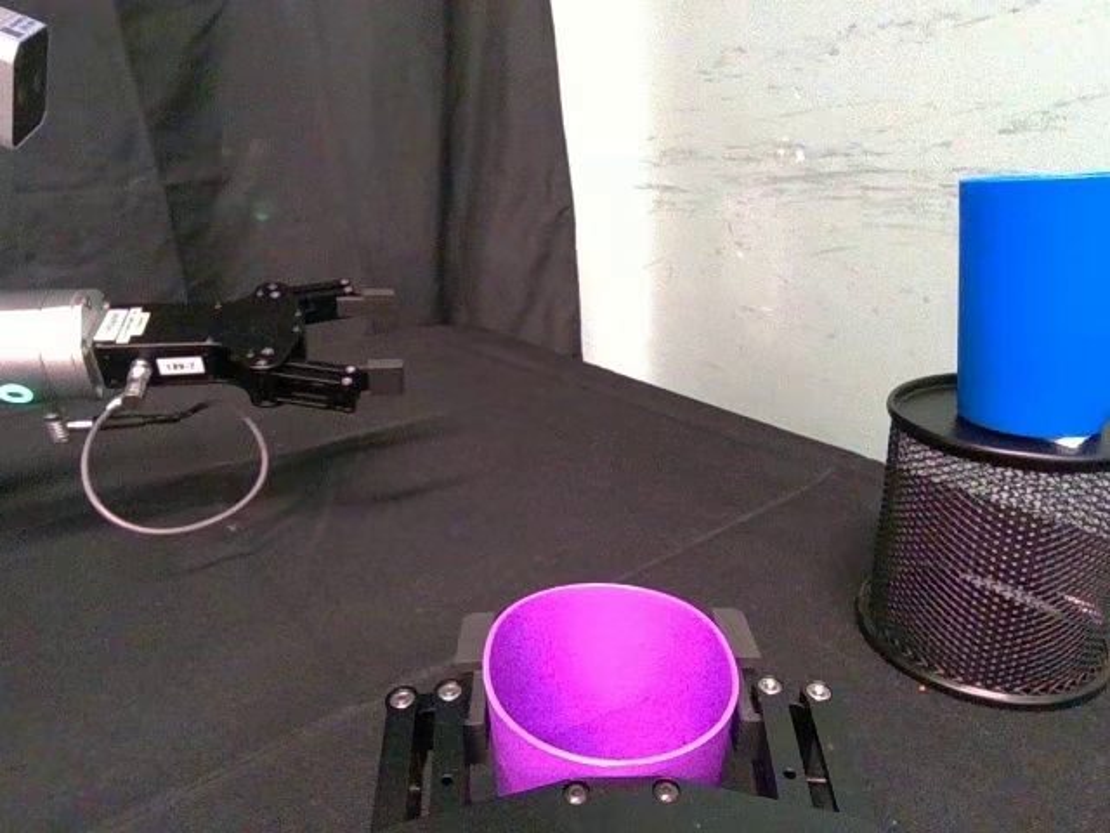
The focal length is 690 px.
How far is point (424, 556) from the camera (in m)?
0.360
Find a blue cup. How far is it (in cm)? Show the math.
Position in the image: (1034, 233)
Edges: (1033, 176), (1033, 436)
Span in the image = 436 - 176 = 260 px
Real span ≈ 8.3 cm
Distance = focal length · real span / span in the image = 690 · 8.3 / 260 = 22.0 cm
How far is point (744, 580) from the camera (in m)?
0.321
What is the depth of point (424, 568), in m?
0.349
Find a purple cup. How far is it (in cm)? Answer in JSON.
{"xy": [611, 681], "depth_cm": 16.9}
